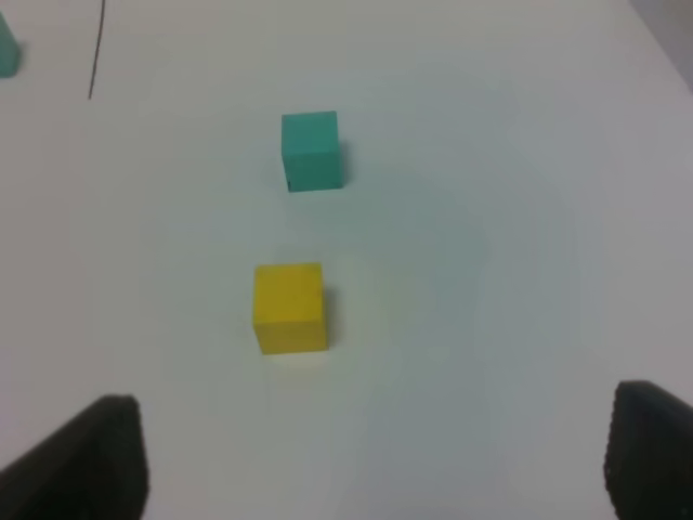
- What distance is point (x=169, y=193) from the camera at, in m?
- I'd say 0.473 m.
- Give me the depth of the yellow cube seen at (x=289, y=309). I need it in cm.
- About 36.4 cm.
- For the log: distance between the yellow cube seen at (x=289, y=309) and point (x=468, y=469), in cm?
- About 12.7 cm, straight-line.
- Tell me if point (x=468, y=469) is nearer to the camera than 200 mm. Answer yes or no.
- No
